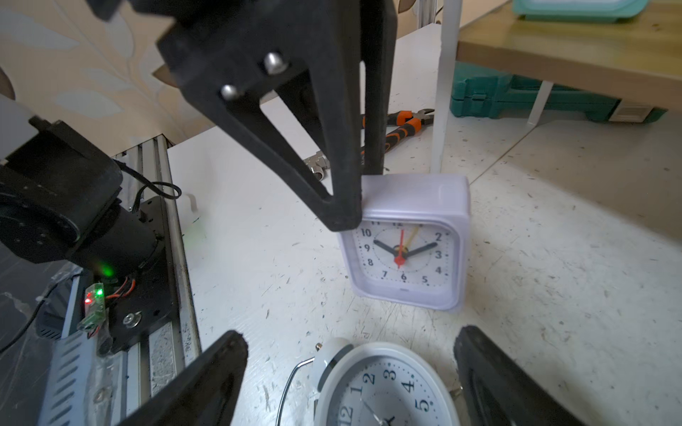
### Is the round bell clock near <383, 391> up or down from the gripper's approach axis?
It's down.

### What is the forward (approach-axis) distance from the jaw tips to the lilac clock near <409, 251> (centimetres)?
Roughly 3.3 cm.

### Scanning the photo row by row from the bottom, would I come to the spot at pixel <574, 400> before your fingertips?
Yes.

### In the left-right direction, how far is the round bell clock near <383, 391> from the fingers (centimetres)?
Roughly 2.1 cm to the right.

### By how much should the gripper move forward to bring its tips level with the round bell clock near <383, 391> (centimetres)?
About 2.1 cm, forward only.

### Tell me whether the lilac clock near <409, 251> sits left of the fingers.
No.

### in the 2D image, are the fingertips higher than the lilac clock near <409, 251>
No.

